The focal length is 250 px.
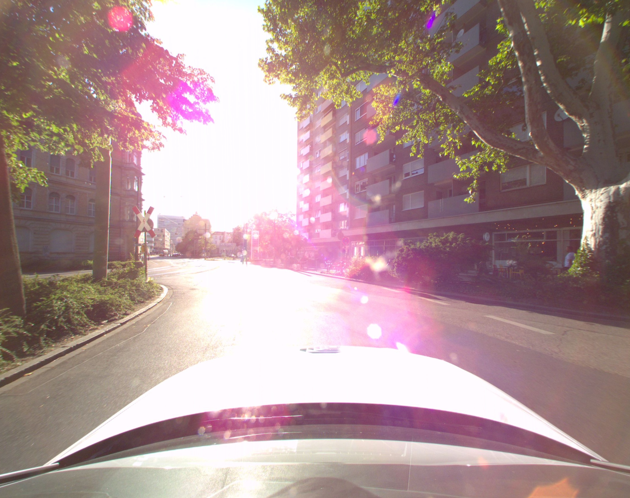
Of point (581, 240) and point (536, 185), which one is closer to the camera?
point (581, 240)

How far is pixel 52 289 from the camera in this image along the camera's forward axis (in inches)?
207

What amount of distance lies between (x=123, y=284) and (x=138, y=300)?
3.65ft

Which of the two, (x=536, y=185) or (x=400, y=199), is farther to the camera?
(x=400, y=199)

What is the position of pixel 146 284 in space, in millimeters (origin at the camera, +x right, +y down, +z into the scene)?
(-5764, 1201, 8622)

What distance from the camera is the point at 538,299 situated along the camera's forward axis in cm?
754

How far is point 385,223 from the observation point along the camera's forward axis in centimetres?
2310

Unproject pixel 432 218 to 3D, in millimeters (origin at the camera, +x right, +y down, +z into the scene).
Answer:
(8579, -2187, 18128)

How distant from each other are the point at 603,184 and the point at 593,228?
47.1 inches

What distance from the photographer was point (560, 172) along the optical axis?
24.8 ft

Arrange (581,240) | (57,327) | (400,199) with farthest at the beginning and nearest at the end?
(400,199)
(581,240)
(57,327)

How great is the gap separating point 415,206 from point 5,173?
72.5ft

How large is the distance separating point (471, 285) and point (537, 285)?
2.19 metres

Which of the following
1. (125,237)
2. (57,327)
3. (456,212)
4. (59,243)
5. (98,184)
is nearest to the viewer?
(57,327)

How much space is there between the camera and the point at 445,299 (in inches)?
347

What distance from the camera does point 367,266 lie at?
49.3ft

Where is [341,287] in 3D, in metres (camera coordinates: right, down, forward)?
(1.24, 1.77, 11.57)

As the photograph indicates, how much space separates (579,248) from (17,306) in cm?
1273

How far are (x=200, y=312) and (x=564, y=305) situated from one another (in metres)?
10.2

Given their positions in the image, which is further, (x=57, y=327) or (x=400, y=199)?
(x=400, y=199)

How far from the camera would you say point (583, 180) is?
7211 mm

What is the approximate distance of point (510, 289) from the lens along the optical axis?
331 inches

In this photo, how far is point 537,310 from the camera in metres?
6.79
